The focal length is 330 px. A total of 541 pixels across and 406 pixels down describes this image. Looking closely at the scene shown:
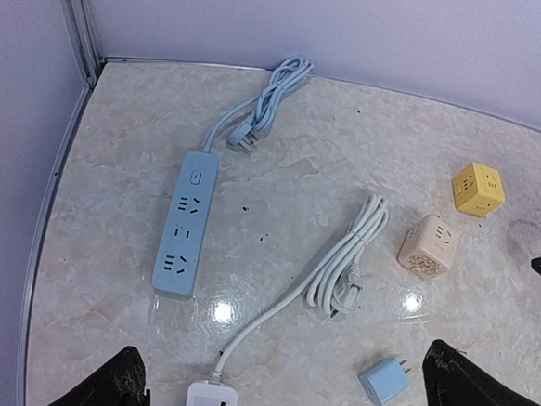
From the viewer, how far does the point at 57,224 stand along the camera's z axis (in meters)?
0.352

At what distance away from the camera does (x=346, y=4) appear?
1.389 feet

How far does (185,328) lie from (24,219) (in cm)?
25.0

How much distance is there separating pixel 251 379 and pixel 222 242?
0.520 feet

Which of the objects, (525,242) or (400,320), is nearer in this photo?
(400,320)

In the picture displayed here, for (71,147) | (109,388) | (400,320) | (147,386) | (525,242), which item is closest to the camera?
(109,388)

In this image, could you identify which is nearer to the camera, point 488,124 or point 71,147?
point 71,147

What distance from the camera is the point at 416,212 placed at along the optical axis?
443 mm

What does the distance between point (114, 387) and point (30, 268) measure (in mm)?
368

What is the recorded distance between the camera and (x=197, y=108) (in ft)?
1.519

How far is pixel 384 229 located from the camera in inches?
16.59

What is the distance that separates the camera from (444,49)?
0.480 m

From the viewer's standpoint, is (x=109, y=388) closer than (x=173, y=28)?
Yes

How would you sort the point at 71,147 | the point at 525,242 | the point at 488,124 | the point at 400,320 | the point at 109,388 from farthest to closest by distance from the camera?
the point at 488,124 > the point at 525,242 > the point at 71,147 > the point at 400,320 > the point at 109,388

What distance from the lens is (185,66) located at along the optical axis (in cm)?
50.0

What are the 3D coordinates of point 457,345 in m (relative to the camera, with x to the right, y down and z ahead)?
(0.249, 0.190, 0.360)

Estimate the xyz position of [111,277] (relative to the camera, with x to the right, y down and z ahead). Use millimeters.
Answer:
(-181, 84, 338)

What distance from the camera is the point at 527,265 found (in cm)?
43.6

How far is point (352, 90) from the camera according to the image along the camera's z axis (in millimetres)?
536

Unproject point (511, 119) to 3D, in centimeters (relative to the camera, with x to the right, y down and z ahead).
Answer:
(57.3, -20.0, 61.6)

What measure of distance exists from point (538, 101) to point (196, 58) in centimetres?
75.5

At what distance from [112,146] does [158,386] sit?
31.2 cm

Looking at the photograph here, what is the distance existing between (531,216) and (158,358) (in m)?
0.657
